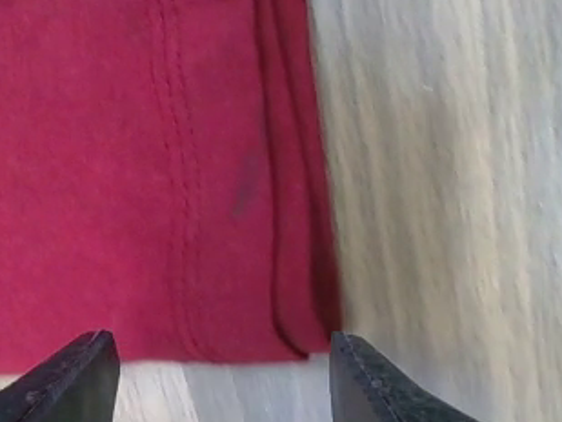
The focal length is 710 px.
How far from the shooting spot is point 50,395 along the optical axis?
0.333ft

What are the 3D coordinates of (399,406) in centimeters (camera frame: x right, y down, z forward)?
(1.6, 2.7, 9.7)

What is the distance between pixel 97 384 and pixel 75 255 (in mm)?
62

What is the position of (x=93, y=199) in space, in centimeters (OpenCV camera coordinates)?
(-4.7, -0.3, 17.8)

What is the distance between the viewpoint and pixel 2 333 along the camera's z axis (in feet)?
0.63

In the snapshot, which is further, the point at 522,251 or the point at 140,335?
the point at 140,335

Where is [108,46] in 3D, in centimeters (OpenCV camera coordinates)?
(-4.0, -3.8, 16.8)

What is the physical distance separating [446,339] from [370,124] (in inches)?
2.05

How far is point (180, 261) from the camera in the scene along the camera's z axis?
0.570ft

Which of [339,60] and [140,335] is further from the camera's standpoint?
[140,335]

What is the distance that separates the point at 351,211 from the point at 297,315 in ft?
0.09

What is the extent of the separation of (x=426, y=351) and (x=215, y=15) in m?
0.09

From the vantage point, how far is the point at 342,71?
0.517 feet

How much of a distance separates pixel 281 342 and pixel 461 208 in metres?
0.05

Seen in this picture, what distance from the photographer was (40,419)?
0.305ft

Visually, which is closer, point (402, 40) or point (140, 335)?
point (402, 40)

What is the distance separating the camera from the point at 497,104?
0.497 feet

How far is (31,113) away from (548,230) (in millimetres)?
124

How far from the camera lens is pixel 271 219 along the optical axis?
16.4cm

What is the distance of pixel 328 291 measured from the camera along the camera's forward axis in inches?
6.59

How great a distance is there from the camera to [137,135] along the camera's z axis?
6.73 inches
